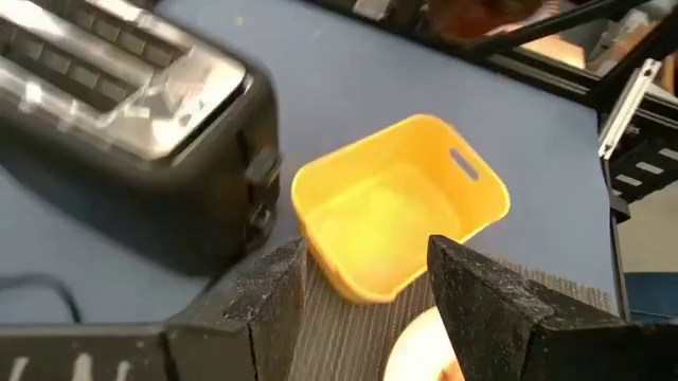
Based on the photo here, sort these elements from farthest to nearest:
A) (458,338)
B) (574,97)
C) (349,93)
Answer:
1. (574,97)
2. (349,93)
3. (458,338)

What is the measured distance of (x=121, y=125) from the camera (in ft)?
0.661

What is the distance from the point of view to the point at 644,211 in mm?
1645

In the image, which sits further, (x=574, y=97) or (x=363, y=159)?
(x=574, y=97)

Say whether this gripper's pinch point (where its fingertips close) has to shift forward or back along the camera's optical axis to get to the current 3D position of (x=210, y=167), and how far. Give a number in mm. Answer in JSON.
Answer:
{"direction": "forward", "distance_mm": 105}

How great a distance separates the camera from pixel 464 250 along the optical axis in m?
0.094

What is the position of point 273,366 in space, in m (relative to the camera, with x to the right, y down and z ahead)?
(-0.014, 0.035, 0.069)

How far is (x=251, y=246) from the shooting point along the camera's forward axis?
13.34 inches

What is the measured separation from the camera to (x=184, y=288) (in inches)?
12.86

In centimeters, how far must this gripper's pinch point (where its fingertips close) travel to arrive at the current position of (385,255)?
27.4

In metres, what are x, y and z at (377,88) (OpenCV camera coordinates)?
(0.054, -0.160, 0.516)

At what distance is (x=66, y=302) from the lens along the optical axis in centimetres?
30.3

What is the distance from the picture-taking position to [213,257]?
11.53 inches

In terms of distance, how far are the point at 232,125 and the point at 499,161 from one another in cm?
39.4

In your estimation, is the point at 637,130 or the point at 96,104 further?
the point at 637,130

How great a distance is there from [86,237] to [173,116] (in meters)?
0.211

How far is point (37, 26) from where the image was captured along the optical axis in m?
0.224

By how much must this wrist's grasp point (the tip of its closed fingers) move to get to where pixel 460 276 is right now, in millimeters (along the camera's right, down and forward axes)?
(20, 2, -24)

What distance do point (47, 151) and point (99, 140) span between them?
0.141ft

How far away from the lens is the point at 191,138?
0.689 feet

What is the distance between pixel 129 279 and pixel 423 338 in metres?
0.285

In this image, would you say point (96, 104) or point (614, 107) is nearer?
point (96, 104)

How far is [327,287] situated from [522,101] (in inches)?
17.80

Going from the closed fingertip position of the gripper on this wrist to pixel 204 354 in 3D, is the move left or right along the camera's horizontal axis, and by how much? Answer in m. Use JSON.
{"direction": "left", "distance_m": 0.027}

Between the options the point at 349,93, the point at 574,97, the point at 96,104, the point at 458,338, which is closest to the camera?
the point at 458,338

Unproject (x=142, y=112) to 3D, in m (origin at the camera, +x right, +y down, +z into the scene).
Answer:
(-0.122, -0.050, 0.209)

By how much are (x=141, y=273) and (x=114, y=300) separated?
30 millimetres
